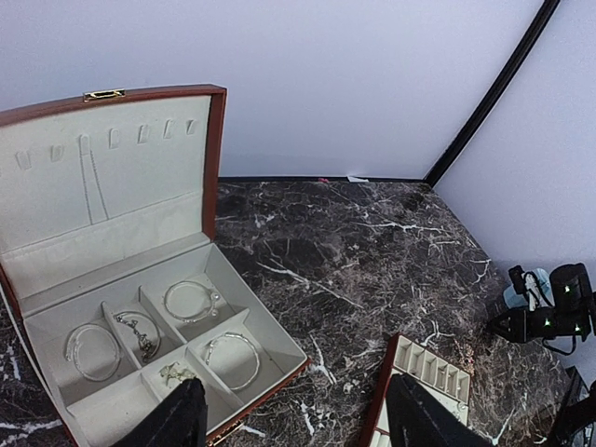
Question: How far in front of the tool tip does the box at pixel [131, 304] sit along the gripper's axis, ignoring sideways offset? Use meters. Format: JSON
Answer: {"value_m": 0.189}

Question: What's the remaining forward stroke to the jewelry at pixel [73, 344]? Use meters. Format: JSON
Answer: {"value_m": 0.122}

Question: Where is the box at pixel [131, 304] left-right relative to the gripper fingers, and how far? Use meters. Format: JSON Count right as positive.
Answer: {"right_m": -0.178}

